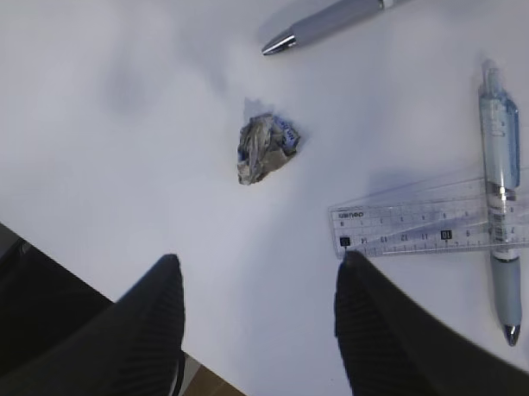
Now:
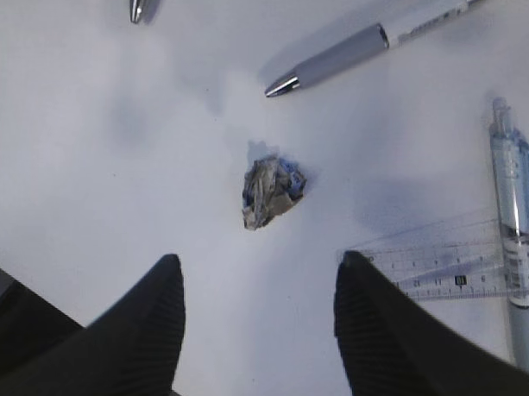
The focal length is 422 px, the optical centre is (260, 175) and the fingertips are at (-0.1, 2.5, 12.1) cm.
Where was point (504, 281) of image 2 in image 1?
[488, 236]
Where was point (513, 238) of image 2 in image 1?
[498, 194]
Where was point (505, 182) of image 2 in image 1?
[492, 140]
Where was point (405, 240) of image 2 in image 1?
[393, 196]
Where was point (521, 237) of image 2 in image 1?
[506, 193]
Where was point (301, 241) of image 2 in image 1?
[294, 196]
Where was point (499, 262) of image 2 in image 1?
[483, 218]
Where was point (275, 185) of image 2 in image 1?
[270, 141]
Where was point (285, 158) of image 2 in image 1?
[280, 115]
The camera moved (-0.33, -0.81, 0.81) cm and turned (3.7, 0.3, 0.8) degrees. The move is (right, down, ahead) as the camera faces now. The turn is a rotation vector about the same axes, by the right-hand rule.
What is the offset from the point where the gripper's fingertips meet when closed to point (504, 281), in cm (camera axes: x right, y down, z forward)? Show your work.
Same point in image 1: (488, 236)
Lens distortion: small
Corrected for the turn = (488, 236) rotated by (-3.7, -0.3, -0.8) degrees = (489, 261)
Parallax in y = 261 - 281 = -20 px
Pixels from centre = 261 - 175 = 86 px
Depth = (focal length · move down - pixels from centre · move ahead) / parallax = (422 · (-0.81) - 86 · 0.81) / (-20) = (-341.82 - 69.66) / (-20) = -411.48 / (-20) = 20.6 cm
Right of the camera = (x - centre x) · depth / focal length = (504 - 260) · 20.6 / 422 = 11.9 cm
Down from the camera = (y - centre y) · depth / focal length = (281 - 175) · 20.6 / 422 = 5.2 cm
Offset = (right, down, depth) - fingertips = (11.9, 5.2, 20.6) - (-0.1, 2.5, 12.1) = (12.0, 2.7, 8.5) cm
Would the fingertips close on that exact spot? no
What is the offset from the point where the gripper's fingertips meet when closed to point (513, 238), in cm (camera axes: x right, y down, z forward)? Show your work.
Same point in image 1: (498, 194)
Lens distortion: small
Corrected for the turn = (498, 194) rotated by (-3.7, -0.3, -0.8) degrees = (497, 218)
Parallax in y = 218 - 238 = -20 px
Pixels from centre = 218 - 175 = 43 px
Depth = (focal length · move down - pixels from centre · move ahead) / parallax = (422 · (-0.81) - 43 · 0.81) / (-20) = (-341.82 - 34.83) / (-20) = -376.65 / (-20) = 18.8 cm
Right of the camera = (x - centre x) · depth / focal length = (513 - 260) · 18.8 / 422 = 11.3 cm
Down from the camera = (y - centre y) · depth / focal length = (238 - 175) · 18.8 / 422 = 2.8 cm
Offset = (right, down, depth) - fingertips = (11.3, 2.8, 18.8) - (-0.1, 2.5, 12.1) = (11.4, 0.3, 6.7) cm
Would the fingertips close on that exact spot? no
